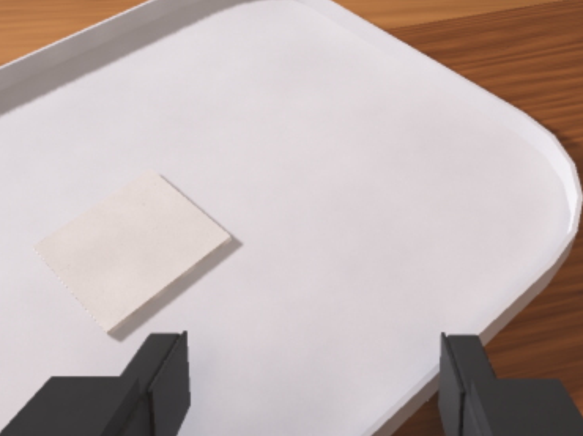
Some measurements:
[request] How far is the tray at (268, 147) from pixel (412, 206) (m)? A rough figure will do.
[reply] The distance of the tray at (268, 147) from pixel (412, 206) is about 0.07m.
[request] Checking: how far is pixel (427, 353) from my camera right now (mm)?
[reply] The estimated depth of pixel (427, 353) from the camera is 207mm.
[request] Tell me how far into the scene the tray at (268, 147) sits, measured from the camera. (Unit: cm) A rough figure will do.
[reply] The range from the camera to the tray at (268, 147) is 28cm.
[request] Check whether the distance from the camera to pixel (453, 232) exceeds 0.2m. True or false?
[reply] True.
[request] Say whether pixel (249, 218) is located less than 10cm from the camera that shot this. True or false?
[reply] False.
